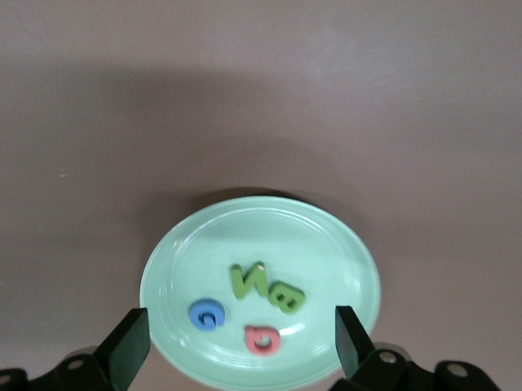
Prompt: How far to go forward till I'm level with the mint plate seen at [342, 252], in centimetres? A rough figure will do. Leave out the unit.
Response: 10

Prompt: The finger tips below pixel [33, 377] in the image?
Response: no

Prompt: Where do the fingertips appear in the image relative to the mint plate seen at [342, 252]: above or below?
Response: below

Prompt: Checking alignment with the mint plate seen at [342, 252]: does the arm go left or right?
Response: right

